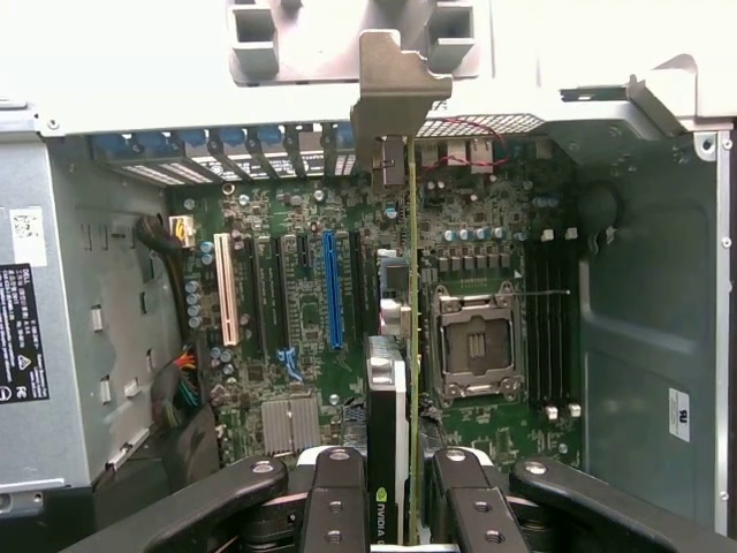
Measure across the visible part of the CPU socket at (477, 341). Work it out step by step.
True size ≈ 8.4 cm
Edge pixels: (475, 295), (480, 395)
Size in the image = √((480 - 475)² + (395 - 295)²) = 100 px
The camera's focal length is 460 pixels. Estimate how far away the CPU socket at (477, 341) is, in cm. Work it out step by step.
Distance = focal length × true size / size in the image = 460 × 8.4 / 100 = 38.6 cm
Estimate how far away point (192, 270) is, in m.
0.353
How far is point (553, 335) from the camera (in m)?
0.382
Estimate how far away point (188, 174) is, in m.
0.300
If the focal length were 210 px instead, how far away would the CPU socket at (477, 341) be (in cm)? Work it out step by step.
Distance = focal length × true size / size in the image = 210 × 8.4 / 100 = 17.6 cm
